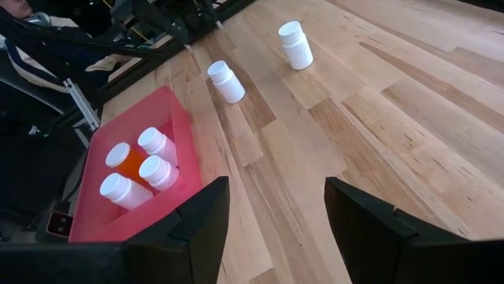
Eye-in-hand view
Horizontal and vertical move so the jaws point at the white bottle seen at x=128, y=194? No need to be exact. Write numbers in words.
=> left twenty centimetres, then down fifteen centimetres
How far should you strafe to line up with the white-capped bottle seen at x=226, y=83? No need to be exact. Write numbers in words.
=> left six centimetres
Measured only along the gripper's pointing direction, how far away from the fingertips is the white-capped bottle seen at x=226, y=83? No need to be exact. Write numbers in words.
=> thirty-five centimetres
